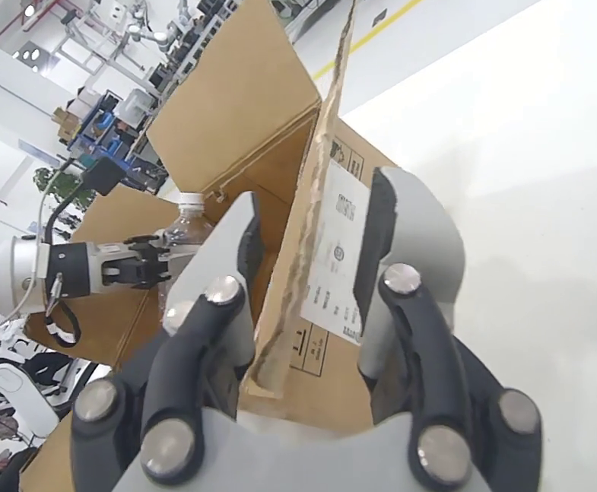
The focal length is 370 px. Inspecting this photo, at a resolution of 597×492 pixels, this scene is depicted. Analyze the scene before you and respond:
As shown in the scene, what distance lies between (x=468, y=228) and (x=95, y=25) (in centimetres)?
742.2

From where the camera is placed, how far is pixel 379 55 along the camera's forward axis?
2038 millimetres

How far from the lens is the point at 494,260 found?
29.6 cm

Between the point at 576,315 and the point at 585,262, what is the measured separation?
38 mm

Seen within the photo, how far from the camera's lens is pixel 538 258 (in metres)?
0.268

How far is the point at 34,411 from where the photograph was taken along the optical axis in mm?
2019

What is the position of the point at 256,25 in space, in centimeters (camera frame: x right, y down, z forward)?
(-4.2, -19.8, 31.0)

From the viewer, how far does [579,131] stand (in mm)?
278

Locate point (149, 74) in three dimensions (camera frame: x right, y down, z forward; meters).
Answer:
(-2.476, -2.749, 5.676)

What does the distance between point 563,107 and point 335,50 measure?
106.13 inches

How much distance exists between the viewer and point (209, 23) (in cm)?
507.4

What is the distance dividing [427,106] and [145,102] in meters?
6.159

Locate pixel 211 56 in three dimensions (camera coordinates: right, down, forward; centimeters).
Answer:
(-9.6, -19.7, 36.6)

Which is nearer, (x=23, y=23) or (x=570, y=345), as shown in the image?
(x=570, y=345)

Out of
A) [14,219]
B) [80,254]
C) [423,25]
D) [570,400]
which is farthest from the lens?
[14,219]

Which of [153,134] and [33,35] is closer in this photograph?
[153,134]

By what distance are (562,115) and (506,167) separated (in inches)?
2.59

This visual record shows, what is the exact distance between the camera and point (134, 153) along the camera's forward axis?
5.477 meters

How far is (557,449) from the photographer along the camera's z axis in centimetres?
21.3

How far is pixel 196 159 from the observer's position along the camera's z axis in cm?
47.3

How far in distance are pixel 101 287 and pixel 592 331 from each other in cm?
41.3

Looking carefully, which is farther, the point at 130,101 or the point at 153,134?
the point at 130,101

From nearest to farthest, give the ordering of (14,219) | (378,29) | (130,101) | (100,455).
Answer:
1. (100,455)
2. (378,29)
3. (130,101)
4. (14,219)
